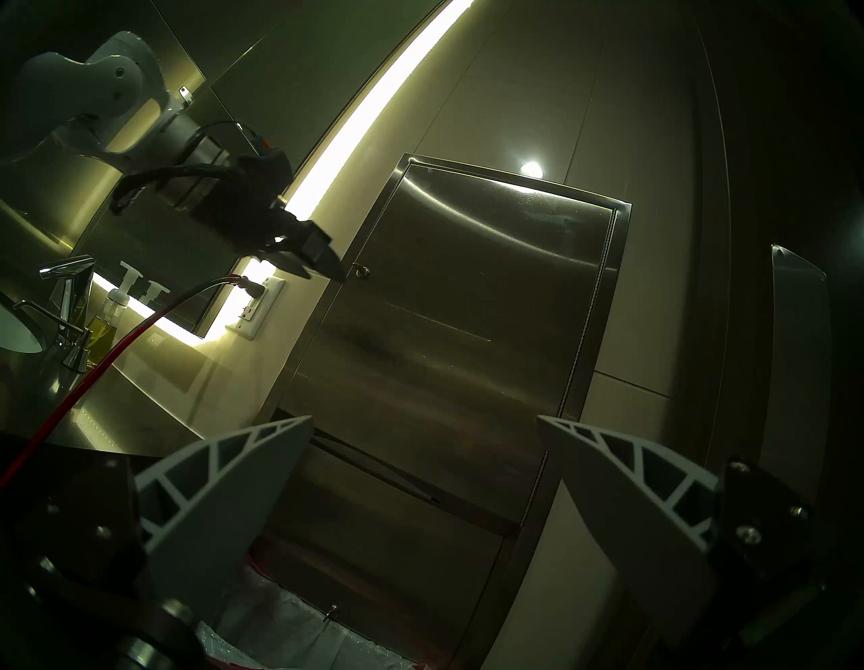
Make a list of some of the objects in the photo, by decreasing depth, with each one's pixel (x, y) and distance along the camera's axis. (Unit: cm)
- white wall outlet: [250, 320], 55.8 cm
- soap pump bottle: [103, 326], 50.8 cm
- metal wall plate: [476, 301], 50.3 cm

